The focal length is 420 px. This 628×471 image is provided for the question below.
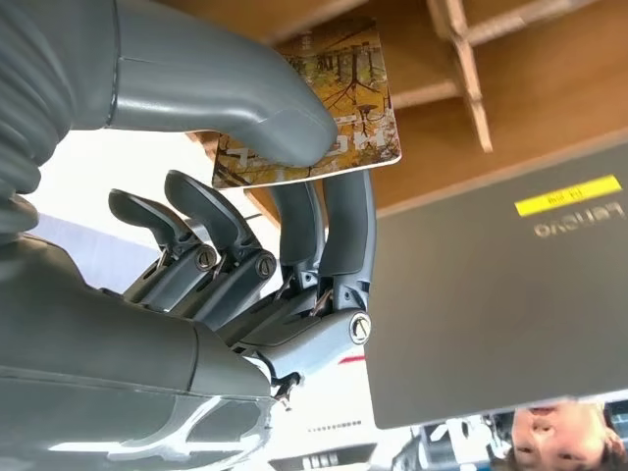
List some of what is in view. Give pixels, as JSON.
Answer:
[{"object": "yellow printed room key card", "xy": [345, 108]}]

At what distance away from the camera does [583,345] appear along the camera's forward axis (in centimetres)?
27.7

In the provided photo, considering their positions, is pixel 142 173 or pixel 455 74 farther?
pixel 142 173

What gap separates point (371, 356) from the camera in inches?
13.26

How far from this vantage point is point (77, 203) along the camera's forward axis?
43.2cm

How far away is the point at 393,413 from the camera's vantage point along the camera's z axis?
30.7cm

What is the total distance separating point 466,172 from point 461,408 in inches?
7.38

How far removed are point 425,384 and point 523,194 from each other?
0.178 meters

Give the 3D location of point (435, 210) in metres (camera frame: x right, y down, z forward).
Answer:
(0.111, -0.023, 0.382)

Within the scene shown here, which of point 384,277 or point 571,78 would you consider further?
point 384,277

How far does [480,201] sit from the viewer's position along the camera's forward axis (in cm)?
36.6

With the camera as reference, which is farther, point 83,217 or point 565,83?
point 83,217

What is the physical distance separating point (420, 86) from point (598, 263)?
0.745ft

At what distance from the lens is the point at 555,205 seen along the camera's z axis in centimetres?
33.4

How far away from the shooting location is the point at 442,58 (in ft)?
0.542

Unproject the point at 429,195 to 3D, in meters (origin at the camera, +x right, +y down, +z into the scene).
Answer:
(0.051, -0.018, 0.187)

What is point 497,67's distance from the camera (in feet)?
0.624

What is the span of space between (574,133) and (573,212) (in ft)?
0.617
